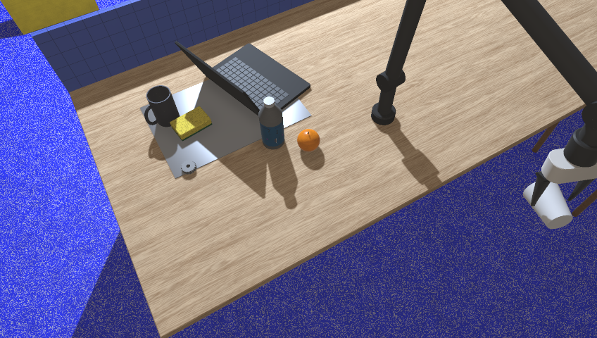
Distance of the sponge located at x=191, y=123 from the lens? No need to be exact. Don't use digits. One hundred thirty-four centimetres.
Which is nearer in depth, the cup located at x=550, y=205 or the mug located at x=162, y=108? The cup.
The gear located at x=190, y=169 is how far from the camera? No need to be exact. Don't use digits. One hundred twenty-six centimetres.
